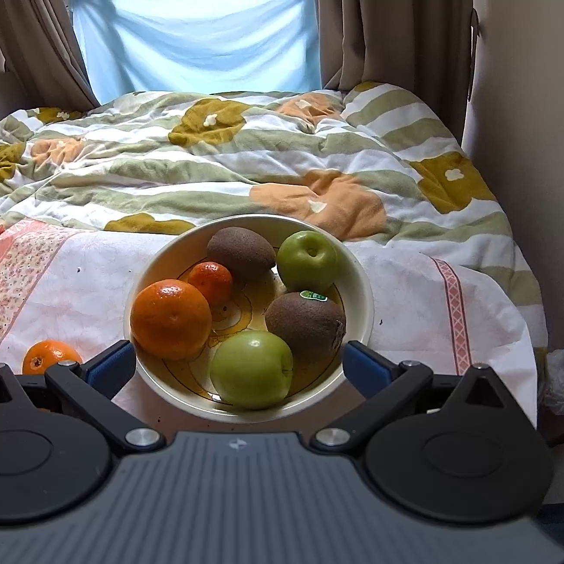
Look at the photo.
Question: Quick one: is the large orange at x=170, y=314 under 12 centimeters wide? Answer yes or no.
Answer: Yes.

